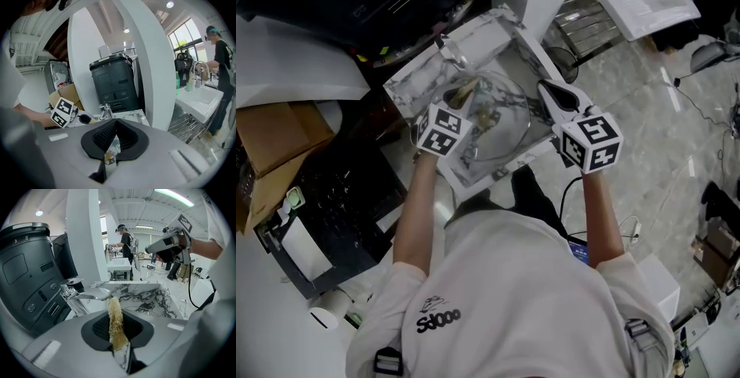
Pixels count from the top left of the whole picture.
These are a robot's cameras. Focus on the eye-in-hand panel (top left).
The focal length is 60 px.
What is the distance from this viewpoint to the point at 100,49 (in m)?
1.47

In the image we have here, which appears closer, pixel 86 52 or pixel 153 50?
pixel 153 50

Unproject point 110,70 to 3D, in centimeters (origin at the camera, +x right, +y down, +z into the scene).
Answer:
(-8.2, -26.7, 63.4)

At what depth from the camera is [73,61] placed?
57.4 centimetres

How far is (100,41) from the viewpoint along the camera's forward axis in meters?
1.71

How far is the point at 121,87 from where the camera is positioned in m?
0.68

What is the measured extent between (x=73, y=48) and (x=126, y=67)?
81.2 centimetres

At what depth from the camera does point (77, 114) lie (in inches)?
7.81

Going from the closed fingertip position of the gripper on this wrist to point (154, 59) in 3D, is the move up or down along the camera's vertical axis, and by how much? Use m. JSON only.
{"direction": "up", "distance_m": 0.258}

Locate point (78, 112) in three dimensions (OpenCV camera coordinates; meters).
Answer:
(-0.174, 0.089, 0.212)

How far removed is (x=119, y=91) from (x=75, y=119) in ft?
1.84

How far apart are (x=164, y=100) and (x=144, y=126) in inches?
16.56

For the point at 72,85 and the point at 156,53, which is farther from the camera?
the point at 72,85

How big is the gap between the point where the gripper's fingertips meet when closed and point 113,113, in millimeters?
337

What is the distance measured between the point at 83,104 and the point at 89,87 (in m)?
0.27

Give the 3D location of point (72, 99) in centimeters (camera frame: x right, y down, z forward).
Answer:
(-59.3, 8.2, 60.5)

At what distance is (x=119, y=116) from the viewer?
0.40 meters

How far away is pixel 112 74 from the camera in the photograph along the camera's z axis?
644 millimetres

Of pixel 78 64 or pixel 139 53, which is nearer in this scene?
pixel 139 53

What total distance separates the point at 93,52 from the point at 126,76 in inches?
44.20

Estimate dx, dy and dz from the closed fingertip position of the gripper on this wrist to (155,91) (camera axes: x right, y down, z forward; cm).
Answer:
(26.8, -6.0, 23.2)

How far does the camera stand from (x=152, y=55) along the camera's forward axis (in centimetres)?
27.4

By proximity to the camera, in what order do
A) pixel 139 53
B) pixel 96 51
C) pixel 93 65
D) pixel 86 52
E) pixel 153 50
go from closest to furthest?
pixel 153 50, pixel 139 53, pixel 93 65, pixel 86 52, pixel 96 51

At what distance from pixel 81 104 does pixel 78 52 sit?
2.616 ft

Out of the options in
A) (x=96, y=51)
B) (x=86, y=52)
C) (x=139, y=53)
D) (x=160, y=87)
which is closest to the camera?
(x=160, y=87)

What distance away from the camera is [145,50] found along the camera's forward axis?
28.6 cm

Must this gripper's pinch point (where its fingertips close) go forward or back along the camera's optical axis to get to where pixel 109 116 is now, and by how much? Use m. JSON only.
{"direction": "forward", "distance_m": 0.242}
